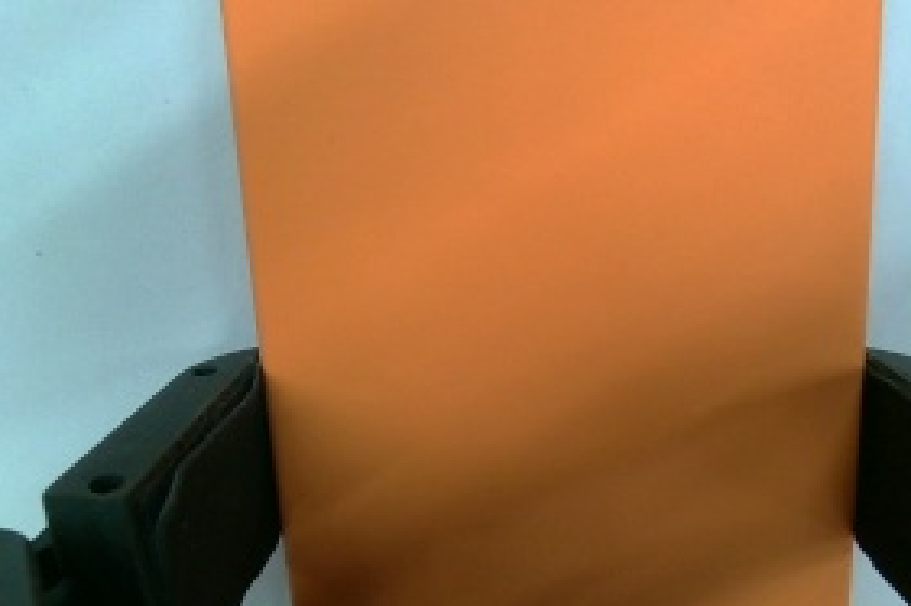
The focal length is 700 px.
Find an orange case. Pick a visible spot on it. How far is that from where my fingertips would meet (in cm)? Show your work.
Where the fingertips would meet: pixel (579, 429), depth ≈ 11.2 cm
Orange case: pixel (559, 179), depth ≈ 7.6 cm
Forward = object depth − fingertip depth = 7.6 − 11.2 = -3.6 cm
Right of the fingertips ≈ -0.6 cm
Down from the fingertips ≈ -2.9 cm
Distance = √(forward² + right² + down²) = √((-3.6)² + (-0.6)² + (-2.9)²) = 4.7 cm
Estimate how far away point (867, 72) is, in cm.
7.4
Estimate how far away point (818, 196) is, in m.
0.077
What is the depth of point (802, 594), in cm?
8.7
